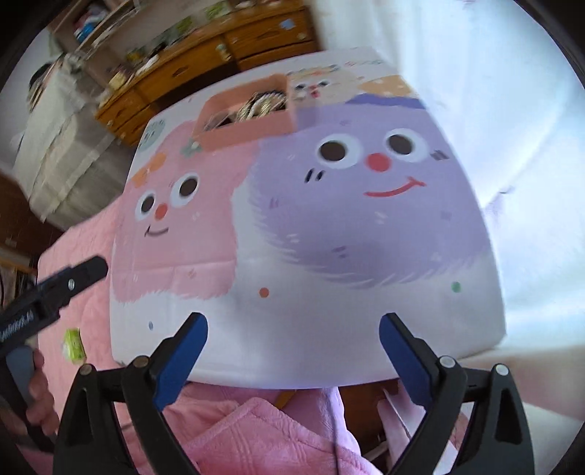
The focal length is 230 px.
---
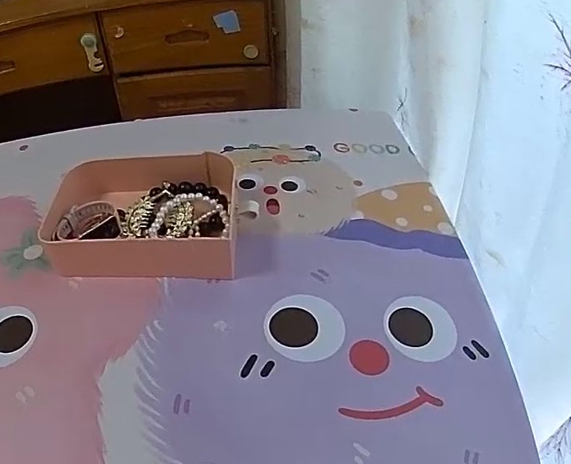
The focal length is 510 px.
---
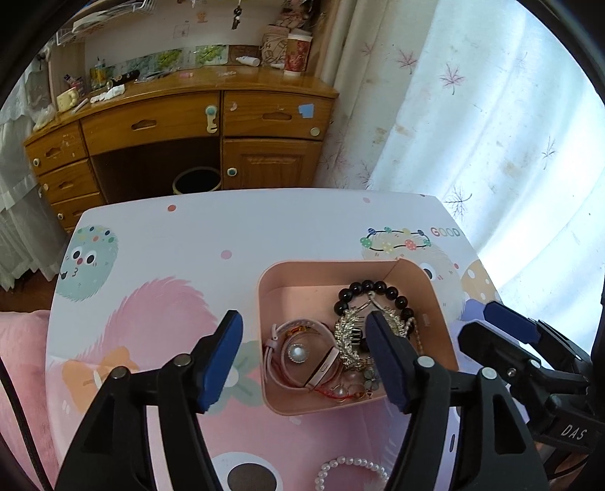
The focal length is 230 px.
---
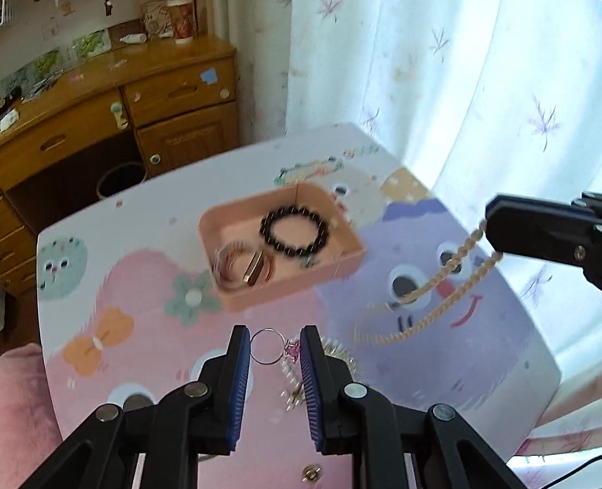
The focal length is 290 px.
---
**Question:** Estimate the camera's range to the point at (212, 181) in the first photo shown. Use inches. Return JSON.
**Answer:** {"estimate_in": 13.2}

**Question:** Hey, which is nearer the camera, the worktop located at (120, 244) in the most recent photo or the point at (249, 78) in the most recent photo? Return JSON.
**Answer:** {"estimate": "worktop located at (120, 244) in the most recent photo"}

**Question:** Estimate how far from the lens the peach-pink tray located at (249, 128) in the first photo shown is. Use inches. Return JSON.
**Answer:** {"estimate_in": 12.1}

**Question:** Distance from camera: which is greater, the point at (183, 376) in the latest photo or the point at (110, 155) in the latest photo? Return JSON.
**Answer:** {"estimate": "point at (110, 155) in the latest photo"}

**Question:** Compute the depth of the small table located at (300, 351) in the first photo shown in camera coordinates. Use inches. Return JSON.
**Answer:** {"estimate_in": 9.4}

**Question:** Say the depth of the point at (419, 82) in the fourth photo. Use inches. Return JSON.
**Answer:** {"estimate_in": 15.9}

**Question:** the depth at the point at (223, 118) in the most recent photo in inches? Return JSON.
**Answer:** {"estimate_in": 34.5}

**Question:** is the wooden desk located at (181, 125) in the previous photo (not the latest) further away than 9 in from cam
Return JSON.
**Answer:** {"estimate": true}

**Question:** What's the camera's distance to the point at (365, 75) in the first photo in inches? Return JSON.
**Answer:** {"estimate_in": 12.9}

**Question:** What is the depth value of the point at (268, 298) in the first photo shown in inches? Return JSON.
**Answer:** {"estimate_in": 10.4}

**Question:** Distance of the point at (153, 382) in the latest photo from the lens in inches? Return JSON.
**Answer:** {"estimate_in": 10.5}

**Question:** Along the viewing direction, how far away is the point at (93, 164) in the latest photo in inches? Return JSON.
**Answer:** {"estimate_in": 39.6}

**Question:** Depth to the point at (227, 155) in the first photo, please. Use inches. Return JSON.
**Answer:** {"estimate_in": 13.5}

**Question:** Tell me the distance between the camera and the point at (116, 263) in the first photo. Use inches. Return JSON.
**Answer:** {"estimate_in": 14.2}

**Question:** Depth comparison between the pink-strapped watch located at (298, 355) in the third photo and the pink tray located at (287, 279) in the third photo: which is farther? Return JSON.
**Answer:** {"estimate": "pink tray"}

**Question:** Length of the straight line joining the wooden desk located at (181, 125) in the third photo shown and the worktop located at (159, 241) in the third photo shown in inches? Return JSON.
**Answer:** {"estimate_in": 20.3}

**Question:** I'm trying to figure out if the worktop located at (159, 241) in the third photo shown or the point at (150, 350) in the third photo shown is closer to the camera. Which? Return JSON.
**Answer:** {"estimate": "point at (150, 350) in the third photo shown"}

